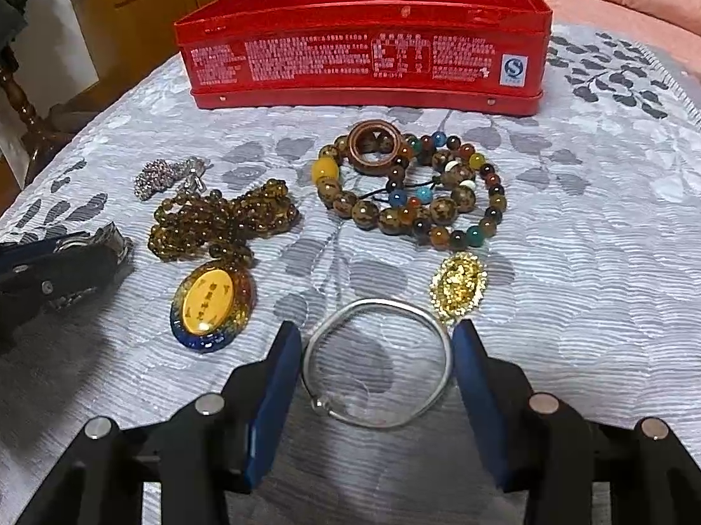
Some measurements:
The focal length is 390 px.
<question>Check which of the yellow oval pendant at x=211, y=306 and the open red tin is farther from the camera.</question>
<answer>The farther one is the open red tin.</answer>
<question>Looking at the small gold pendant at x=459, y=287, how wide is it?</question>
<answer>About 2.4 cm, judging by the image.</answer>
<question>Tell me the distance between the camera and the small gold pendant at x=459, y=287.</question>
<answer>13.8 cm from the camera.</answer>
